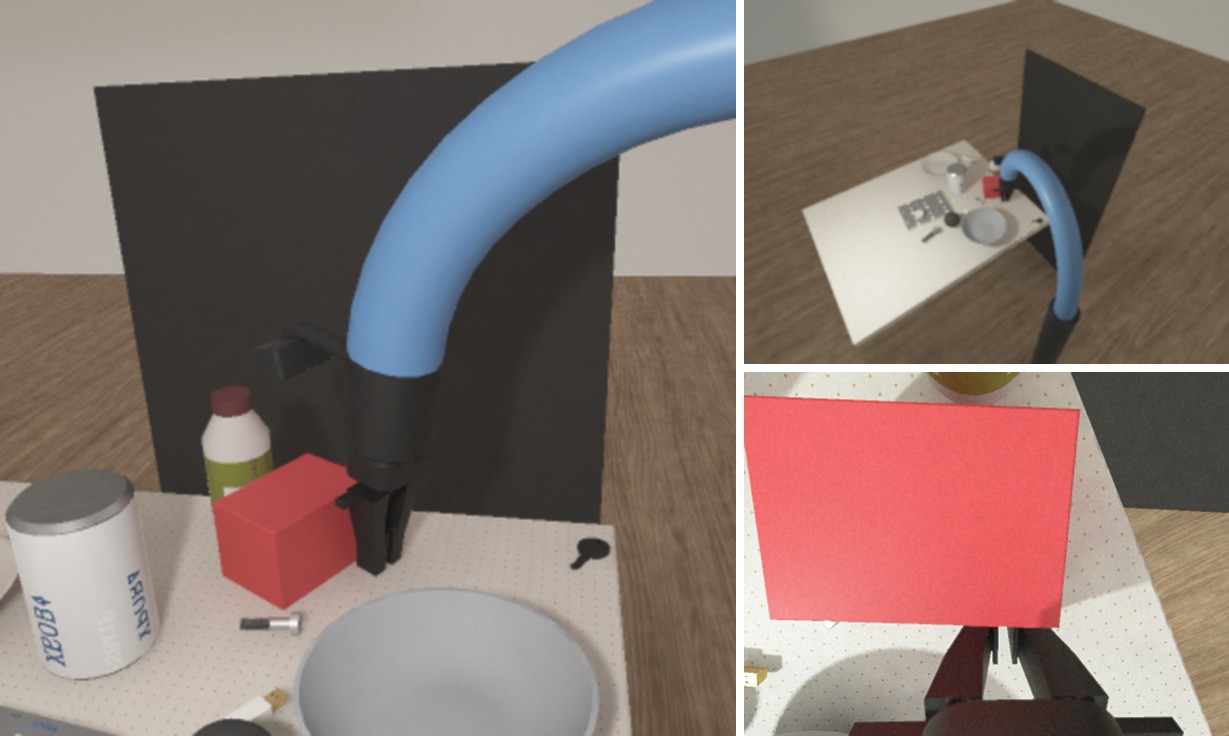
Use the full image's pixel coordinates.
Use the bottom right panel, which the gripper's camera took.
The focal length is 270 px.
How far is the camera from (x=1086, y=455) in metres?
0.13

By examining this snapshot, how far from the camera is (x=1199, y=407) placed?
0.48 metres

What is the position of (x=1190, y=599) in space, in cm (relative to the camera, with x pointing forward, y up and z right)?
(113.6, -19.4, 87.9)

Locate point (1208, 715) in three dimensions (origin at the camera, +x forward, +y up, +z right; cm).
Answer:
(124.6, -77.0, 105.8)

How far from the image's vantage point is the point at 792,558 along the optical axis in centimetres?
8.2

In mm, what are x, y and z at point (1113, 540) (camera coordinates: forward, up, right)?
(142, 7, 68)

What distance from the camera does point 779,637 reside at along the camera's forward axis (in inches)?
6.08

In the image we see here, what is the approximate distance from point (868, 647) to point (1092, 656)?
0.427 ft

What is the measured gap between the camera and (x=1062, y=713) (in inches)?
2.37

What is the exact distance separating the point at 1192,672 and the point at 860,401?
63.17 inches

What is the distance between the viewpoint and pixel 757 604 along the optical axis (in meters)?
0.15

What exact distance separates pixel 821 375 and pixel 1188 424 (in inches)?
24.79

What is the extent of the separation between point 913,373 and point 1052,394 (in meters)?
0.07

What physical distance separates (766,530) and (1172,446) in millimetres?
722

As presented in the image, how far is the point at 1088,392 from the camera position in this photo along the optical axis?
80.7 centimetres

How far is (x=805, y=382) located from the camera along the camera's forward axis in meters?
0.13

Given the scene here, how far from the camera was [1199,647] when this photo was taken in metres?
1.18
